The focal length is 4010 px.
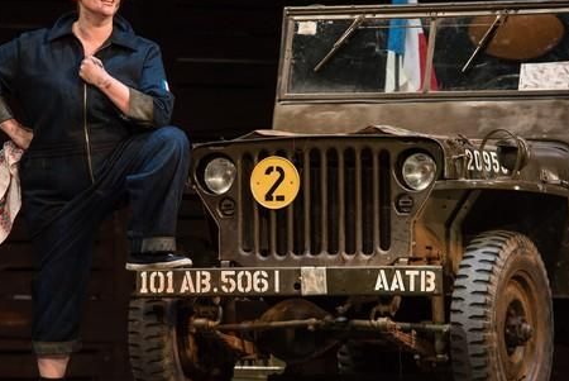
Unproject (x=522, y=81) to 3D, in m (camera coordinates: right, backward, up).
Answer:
(1.01, -17.00, 0.46)

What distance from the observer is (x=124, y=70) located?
48.1 feet

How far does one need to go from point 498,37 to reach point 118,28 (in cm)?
272

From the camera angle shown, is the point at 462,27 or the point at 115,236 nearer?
the point at 462,27

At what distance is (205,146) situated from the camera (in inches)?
601

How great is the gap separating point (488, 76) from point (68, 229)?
312cm

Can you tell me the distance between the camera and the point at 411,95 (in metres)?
17.1

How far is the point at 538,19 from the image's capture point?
1726 cm

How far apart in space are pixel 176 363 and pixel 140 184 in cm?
105

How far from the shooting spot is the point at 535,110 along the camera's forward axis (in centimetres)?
1690

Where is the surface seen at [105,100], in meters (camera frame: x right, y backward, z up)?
(-0.65, -14.47, 0.32)

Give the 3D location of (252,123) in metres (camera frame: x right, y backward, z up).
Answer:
(-0.20, -25.00, 0.42)

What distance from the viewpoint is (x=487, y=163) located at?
1525 centimetres

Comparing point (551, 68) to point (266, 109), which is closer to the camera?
point (551, 68)

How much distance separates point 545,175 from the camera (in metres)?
16.0

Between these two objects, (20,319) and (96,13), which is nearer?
(96,13)

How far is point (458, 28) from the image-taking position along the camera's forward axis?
17.3 m

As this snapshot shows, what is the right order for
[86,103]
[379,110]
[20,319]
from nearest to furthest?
[86,103], [379,110], [20,319]

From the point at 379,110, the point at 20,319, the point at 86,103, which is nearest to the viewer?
the point at 86,103

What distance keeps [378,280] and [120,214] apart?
33.7 ft

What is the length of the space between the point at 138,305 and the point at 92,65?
1.19 m

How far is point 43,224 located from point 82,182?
0.22 metres

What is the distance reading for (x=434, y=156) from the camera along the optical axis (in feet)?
47.9
